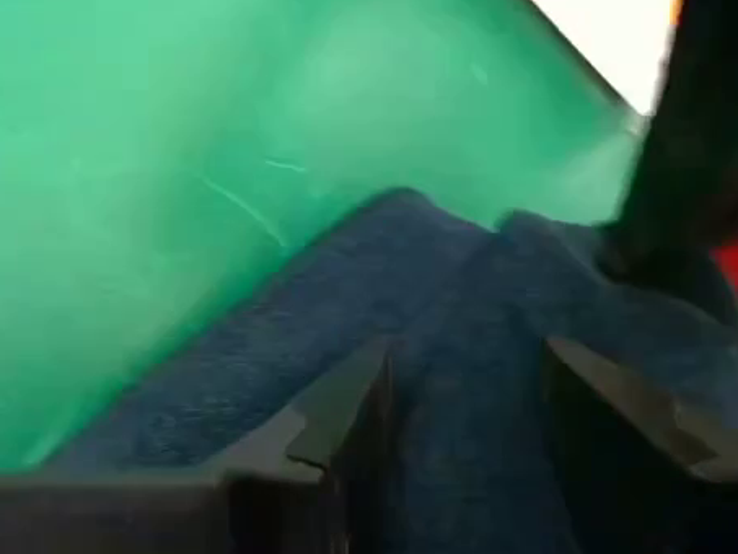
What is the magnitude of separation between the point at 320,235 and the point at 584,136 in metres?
0.16

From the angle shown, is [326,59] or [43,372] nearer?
[43,372]

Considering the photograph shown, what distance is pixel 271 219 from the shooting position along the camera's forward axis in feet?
0.55

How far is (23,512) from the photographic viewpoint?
3.6cm

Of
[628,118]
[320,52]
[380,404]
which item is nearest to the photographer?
[380,404]

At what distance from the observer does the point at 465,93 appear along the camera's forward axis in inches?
8.70

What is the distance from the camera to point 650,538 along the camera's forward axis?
0.203 ft

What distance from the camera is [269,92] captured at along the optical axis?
17.6cm

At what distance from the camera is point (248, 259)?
162mm

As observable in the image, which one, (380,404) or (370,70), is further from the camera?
(370,70)

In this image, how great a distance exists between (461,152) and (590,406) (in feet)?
0.51

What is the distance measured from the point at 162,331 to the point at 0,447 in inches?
1.68

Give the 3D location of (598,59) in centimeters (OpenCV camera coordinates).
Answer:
(12.1, -11.4, 26.8)

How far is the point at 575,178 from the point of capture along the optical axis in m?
0.25

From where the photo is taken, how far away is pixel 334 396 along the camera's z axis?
0.08 metres

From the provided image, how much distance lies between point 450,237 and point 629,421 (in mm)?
104

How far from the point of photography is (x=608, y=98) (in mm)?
272

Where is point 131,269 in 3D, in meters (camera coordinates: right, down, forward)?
(-0.063, -0.002, 0.146)

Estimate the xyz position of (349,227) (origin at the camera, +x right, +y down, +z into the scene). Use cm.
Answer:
(-0.6, -1.6, 16.7)

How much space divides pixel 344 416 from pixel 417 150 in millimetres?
150

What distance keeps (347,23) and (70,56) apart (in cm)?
9.4

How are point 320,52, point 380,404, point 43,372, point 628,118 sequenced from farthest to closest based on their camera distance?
point 628,118 > point 320,52 > point 43,372 > point 380,404
